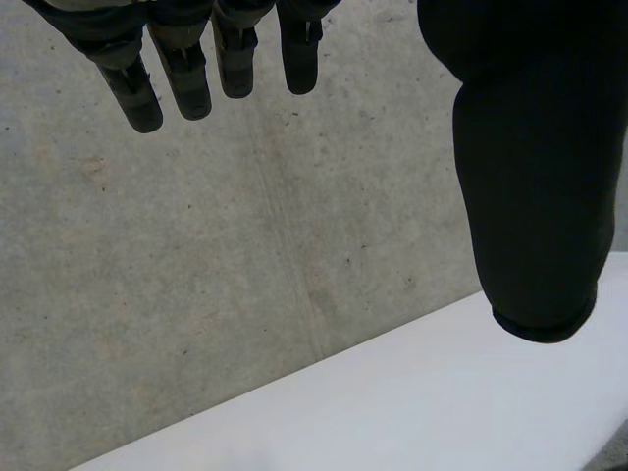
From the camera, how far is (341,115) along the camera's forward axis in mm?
710

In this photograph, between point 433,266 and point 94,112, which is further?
point 433,266

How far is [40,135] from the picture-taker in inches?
22.27

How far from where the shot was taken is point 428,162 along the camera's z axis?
2.572ft

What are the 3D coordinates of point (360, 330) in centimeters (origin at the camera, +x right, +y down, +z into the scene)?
(9.4, 18.7, 78.9)

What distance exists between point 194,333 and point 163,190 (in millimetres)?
253

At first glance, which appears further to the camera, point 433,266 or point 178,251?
point 433,266

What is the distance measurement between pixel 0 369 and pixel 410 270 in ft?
2.40

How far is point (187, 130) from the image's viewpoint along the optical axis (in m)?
0.63

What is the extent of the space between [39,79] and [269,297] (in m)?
0.49

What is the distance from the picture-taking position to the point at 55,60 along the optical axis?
1.830 ft

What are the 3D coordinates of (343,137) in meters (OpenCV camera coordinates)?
(0.054, -0.188, 0.718)

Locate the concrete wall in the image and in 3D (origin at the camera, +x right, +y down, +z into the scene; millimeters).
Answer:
(246, 246), at (-122, 14, 689)

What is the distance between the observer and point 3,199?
562 mm

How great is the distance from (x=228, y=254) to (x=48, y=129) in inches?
12.96

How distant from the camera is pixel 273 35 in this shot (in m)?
0.65

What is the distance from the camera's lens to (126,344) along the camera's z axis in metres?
0.64

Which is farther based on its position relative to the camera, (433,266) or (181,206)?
(433,266)
